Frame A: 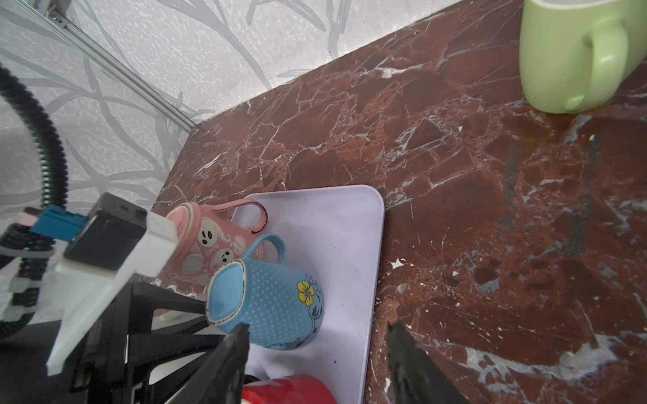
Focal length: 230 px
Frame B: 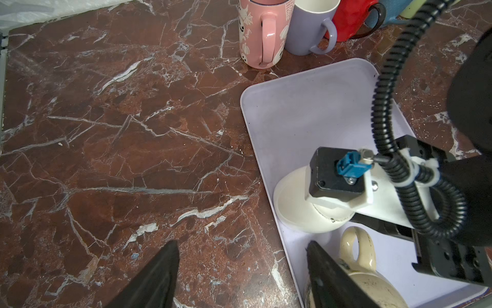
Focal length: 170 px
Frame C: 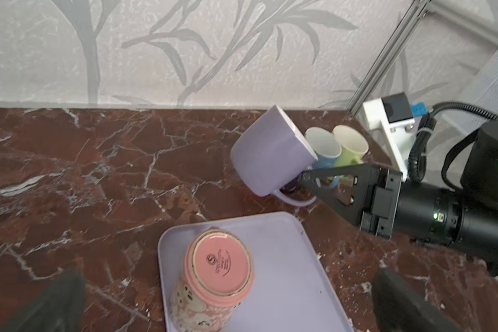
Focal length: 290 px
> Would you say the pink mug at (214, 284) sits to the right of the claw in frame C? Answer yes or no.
No.
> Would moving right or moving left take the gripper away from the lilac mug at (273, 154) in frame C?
Left.
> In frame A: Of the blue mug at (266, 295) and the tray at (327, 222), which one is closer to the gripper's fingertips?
The blue mug.
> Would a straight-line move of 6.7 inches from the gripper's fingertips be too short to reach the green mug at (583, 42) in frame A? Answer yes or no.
Yes.
